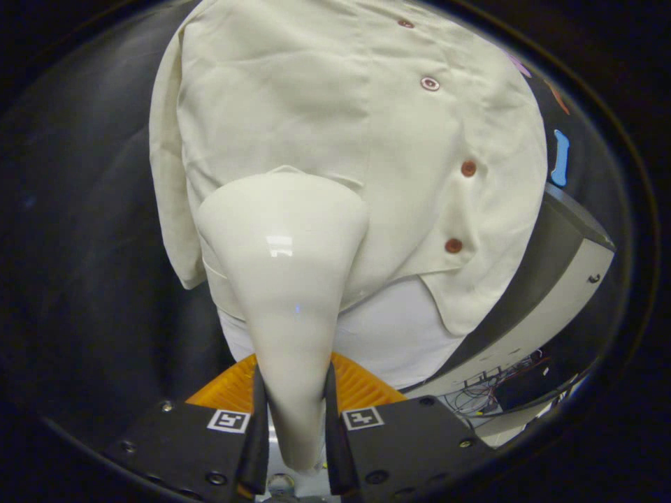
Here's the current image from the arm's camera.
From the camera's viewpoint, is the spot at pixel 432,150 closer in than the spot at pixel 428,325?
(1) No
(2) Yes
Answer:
2
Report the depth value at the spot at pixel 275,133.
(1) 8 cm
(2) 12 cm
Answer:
2
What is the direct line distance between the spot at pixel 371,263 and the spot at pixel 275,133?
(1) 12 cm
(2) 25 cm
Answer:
1
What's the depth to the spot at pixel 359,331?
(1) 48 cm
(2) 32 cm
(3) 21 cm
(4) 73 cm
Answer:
3
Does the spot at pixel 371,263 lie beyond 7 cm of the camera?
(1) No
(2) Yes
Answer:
2
